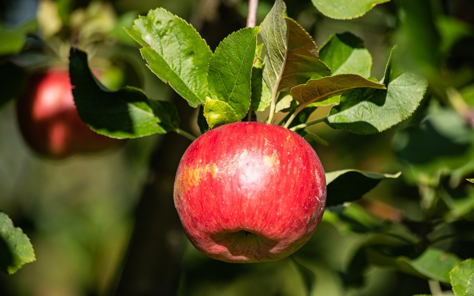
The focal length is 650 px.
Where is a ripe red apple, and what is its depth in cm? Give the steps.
Location: (249, 193)
Opposite edges: (175, 198), (324, 185)
Apparent size = √((324 − 175)² + (198 − 185)²) = 150 px
Real size ≈ 7.1 cm
Distance = focal length × real size / apparent size = 650 × 7.1 / 150 = 30.8 cm
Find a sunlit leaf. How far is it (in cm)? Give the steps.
Location: (117, 106)
Opposite edges: (71, 81), (173, 130)
Apparent size = √((173 − 71)² + (130 − 81)²) = 113 px
Real size ≈ 6.3 cm
Distance = focal length × real size / apparent size = 650 × 6.3 / 113 = 36.2 cm
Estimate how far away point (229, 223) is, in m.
0.307
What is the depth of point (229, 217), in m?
0.306
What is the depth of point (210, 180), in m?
0.308
